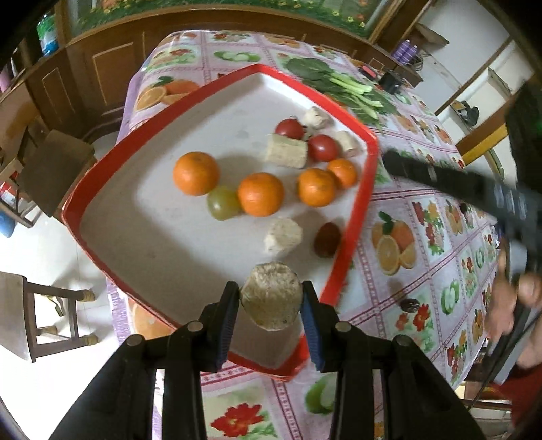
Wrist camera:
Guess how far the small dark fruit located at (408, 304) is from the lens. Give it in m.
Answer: Around 0.185 m.
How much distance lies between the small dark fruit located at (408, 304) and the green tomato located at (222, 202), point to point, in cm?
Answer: Around 22.0 cm.
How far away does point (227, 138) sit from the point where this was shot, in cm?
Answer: Around 18.8 cm.
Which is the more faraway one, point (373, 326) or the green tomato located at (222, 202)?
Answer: Point (373, 326).
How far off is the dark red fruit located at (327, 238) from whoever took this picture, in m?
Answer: Around 0.167 m.
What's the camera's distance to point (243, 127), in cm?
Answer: Around 19.9 cm.
